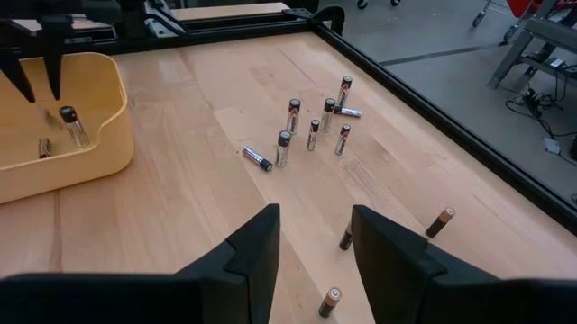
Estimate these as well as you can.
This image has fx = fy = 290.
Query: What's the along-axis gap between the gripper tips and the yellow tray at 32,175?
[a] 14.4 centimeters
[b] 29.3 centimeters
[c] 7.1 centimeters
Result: a
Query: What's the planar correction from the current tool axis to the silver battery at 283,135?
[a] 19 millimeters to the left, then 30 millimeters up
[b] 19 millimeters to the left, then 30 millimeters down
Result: b
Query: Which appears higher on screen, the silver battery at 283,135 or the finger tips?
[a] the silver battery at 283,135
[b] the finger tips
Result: a
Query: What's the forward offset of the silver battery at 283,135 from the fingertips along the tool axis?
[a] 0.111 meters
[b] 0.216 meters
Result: b
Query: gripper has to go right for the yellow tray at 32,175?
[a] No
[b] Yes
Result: a
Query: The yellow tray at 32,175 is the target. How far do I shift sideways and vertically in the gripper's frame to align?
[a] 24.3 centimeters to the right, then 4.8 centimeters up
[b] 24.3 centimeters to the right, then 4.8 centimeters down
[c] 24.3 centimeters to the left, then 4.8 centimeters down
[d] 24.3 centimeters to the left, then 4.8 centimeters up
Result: c
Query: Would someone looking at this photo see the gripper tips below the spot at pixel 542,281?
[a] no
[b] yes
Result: a
